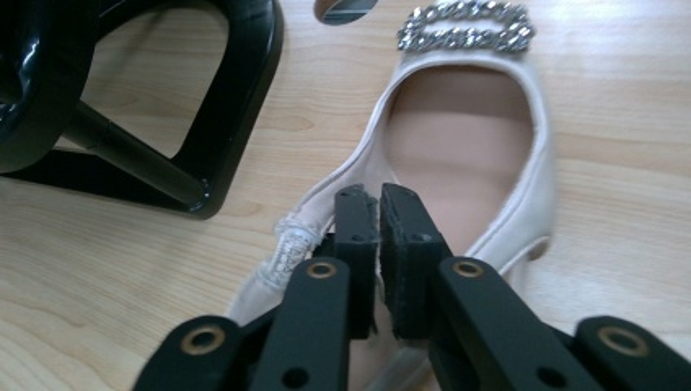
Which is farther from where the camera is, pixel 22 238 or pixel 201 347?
pixel 22 238

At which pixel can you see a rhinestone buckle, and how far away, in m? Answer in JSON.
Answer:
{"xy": [466, 28], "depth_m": 0.151}

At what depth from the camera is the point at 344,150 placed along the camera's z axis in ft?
0.653

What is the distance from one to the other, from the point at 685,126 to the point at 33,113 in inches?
10.09

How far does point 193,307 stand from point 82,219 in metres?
0.123

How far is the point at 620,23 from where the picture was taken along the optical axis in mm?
179

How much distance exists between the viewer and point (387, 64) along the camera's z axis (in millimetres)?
215

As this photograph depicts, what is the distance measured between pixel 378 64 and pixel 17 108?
172 millimetres

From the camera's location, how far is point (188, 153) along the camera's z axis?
0.716 feet

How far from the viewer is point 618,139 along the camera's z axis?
6.16 inches

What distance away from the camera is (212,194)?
0.203 metres

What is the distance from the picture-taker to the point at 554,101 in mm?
172

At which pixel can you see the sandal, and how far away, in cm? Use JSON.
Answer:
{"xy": [465, 139], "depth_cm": 17.6}

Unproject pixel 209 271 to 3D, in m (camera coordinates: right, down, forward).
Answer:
(-0.074, 0.041, 0.195)

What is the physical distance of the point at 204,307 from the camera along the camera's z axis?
0.614 feet

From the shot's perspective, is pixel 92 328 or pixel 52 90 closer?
pixel 52 90

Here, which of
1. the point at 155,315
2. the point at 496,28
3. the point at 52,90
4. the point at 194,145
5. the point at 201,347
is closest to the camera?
the point at 201,347

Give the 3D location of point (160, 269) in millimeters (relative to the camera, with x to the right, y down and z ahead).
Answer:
(-107, 43, 206)

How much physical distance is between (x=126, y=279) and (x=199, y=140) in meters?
0.094
